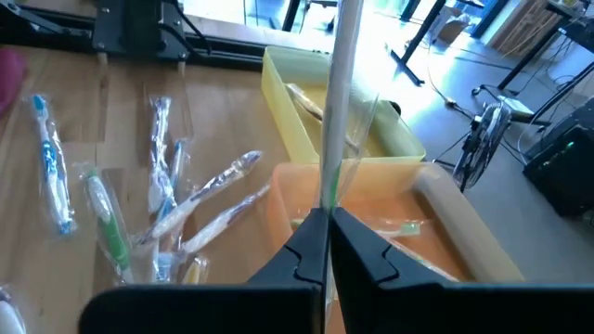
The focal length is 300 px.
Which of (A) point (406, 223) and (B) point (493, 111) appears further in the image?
(B) point (493, 111)

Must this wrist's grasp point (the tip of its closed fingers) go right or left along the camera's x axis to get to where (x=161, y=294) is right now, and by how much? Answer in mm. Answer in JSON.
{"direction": "left", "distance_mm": 27}

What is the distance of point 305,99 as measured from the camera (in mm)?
514

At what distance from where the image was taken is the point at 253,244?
1.046 ft

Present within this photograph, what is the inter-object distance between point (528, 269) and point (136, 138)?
6.958 feet

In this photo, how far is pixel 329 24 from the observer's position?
10.339 feet

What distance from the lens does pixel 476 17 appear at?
456.3 cm

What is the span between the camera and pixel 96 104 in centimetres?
37.3

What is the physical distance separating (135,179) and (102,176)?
0.103 ft

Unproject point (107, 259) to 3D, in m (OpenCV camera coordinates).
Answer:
(-0.172, 0.082, 0.261)

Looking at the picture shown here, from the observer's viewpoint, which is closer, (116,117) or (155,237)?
(155,237)

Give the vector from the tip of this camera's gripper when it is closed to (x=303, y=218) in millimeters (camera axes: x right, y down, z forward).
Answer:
(-11, 44, 250)

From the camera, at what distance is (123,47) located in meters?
0.427

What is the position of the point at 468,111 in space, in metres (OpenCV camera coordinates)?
(1.581, -0.522, 2.864)

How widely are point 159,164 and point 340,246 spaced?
29.5 cm

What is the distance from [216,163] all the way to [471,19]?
5.345 metres

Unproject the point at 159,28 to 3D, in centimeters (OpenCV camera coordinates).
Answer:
(-21.5, -20.5, 44.3)

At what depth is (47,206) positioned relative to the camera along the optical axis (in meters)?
0.273

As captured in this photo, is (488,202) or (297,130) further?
(488,202)

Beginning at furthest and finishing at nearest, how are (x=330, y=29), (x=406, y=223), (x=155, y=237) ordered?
(x=330, y=29) > (x=406, y=223) > (x=155, y=237)

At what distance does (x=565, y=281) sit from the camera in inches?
69.11

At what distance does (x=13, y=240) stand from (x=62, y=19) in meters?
0.349

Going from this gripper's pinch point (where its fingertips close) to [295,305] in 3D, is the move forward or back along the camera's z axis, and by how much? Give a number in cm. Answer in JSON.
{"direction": "back", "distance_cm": 7.4}

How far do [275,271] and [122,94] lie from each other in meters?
0.427

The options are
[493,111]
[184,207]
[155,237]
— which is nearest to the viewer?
[155,237]

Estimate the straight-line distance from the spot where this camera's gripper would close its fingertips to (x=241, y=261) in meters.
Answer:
0.221

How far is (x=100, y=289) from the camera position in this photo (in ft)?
0.803
